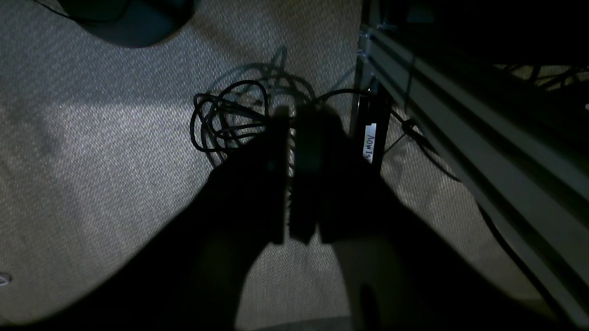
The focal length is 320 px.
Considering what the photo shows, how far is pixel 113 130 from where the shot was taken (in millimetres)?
501

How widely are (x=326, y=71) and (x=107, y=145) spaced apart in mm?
363

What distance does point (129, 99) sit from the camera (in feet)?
1.555

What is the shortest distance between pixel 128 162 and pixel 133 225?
0.447 feet

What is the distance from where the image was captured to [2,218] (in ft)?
1.981

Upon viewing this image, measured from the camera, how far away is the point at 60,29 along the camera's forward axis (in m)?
0.423

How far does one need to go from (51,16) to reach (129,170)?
24.0cm

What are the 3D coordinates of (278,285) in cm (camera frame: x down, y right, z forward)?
(25.4, -3.4, 69.0)

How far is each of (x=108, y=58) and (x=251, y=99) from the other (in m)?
0.201

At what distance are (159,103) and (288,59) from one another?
0.203 meters

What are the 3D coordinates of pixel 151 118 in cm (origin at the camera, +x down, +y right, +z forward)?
(-7.2, -21.7, 48.9)

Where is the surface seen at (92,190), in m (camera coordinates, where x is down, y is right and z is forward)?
(0.042, -0.346, 0.561)

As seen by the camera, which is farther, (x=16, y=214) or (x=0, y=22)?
(x=16, y=214)

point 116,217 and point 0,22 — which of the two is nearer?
point 0,22

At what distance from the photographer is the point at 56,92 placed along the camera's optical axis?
472 mm

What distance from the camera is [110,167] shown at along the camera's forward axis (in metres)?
0.536

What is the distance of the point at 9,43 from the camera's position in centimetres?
43.7

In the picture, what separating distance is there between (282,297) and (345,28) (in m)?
0.562

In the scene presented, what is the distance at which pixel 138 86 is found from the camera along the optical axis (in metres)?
0.464

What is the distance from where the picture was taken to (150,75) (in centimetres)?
45.5
